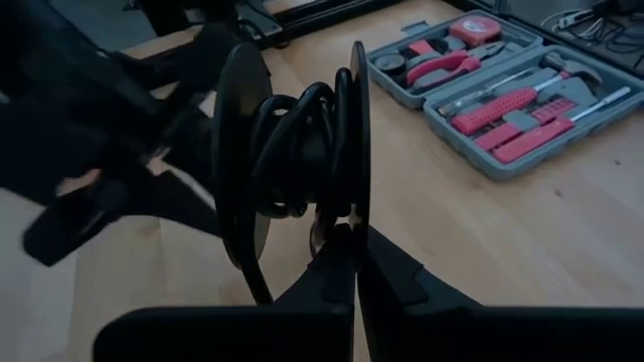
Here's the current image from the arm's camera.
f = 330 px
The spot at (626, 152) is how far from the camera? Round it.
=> The camera is 31 centimetres from the spot at (626, 152).
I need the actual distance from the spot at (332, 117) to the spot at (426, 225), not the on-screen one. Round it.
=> My estimate is 22 centimetres.
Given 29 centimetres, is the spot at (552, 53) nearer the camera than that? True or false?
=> false
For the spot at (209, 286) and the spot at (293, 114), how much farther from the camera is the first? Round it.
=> Roughly 18 centimetres.
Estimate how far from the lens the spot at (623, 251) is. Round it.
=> 26 centimetres, roughly.
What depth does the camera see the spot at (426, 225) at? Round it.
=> Approximately 29 centimetres.
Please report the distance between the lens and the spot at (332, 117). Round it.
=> Its depth is about 11 centimetres.
